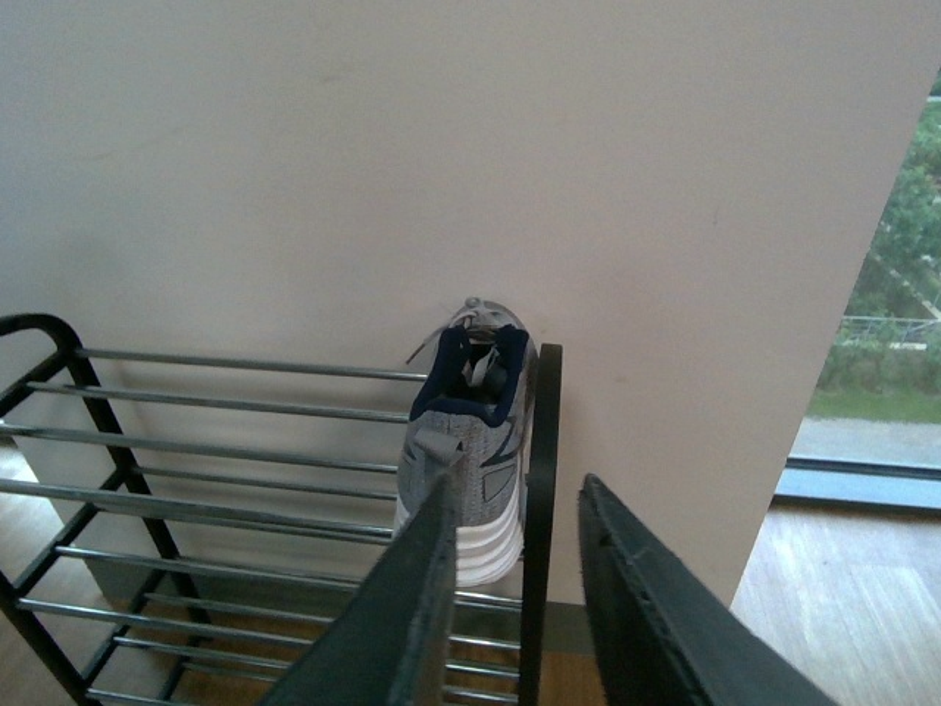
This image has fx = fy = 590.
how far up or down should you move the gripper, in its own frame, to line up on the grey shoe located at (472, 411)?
down 12.1 cm

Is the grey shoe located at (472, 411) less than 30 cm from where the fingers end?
yes

